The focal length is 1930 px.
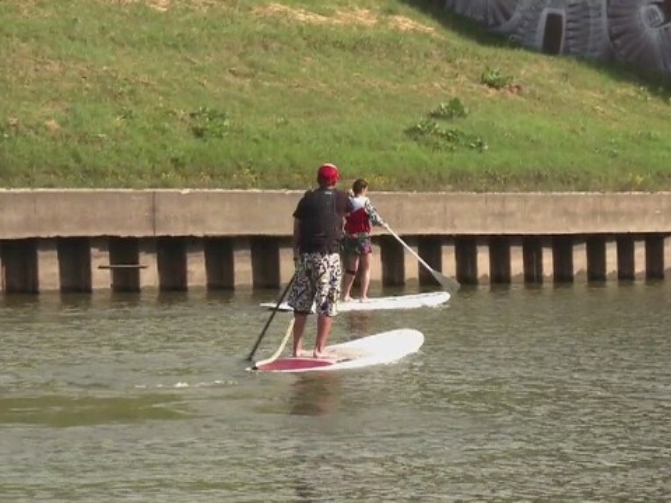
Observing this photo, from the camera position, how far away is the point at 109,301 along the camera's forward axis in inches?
1022

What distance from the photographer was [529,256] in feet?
101

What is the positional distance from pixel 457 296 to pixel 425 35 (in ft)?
53.9

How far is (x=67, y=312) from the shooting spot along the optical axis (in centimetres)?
2419

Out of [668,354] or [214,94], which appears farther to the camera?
[214,94]

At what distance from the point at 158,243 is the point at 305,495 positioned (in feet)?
52.2

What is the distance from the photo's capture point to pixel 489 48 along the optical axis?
43339 mm

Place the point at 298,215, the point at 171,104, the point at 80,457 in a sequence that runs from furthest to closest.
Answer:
1. the point at 171,104
2. the point at 298,215
3. the point at 80,457

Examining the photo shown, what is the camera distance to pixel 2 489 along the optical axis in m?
12.4

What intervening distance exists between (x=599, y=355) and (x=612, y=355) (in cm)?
15

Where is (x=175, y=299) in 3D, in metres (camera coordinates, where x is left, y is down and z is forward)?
(2.18, 0.66, 26.31)

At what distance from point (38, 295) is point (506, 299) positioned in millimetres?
6485

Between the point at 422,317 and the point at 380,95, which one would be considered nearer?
the point at 422,317

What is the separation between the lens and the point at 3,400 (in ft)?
53.1

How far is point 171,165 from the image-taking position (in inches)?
1220

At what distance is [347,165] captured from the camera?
105ft

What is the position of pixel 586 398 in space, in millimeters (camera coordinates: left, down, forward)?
(-2168, 1274, 16627)

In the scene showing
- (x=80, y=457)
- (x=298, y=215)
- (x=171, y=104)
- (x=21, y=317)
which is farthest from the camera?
(x=171, y=104)

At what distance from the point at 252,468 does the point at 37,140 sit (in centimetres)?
1830

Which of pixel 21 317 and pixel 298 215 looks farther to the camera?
pixel 21 317

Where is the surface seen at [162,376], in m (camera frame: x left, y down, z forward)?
(1.57, 1.14, 17.63)

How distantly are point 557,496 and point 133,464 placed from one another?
9.74 feet

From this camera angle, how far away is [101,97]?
3351 centimetres
